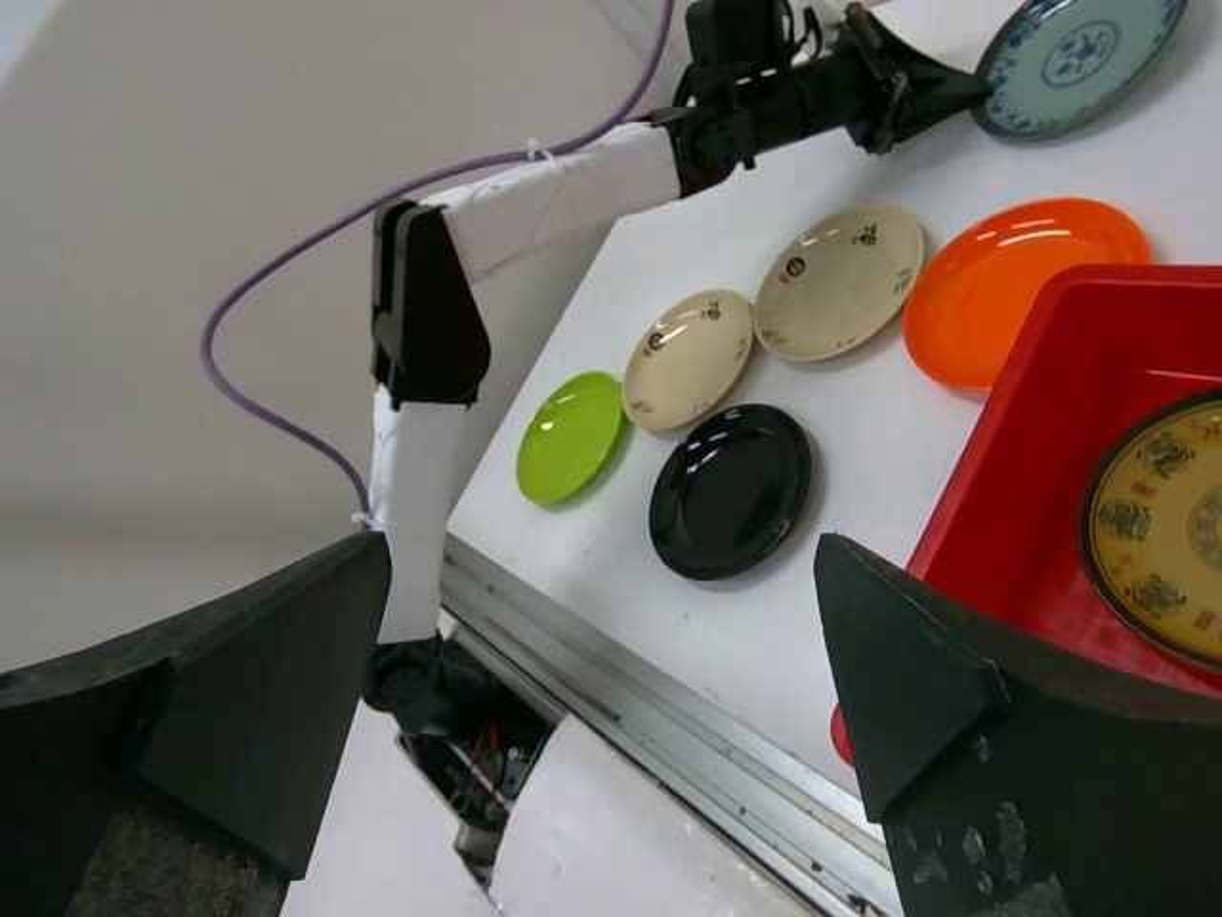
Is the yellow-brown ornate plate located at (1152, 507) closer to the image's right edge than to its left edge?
Yes.

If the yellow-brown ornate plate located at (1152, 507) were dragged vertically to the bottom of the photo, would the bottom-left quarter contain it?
No.

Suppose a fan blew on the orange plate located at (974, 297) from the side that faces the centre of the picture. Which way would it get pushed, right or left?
Right.

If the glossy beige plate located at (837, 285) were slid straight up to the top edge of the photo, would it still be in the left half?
No.

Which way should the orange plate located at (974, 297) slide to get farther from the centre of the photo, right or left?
Right.

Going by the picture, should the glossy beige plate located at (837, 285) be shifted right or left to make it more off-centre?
Right.

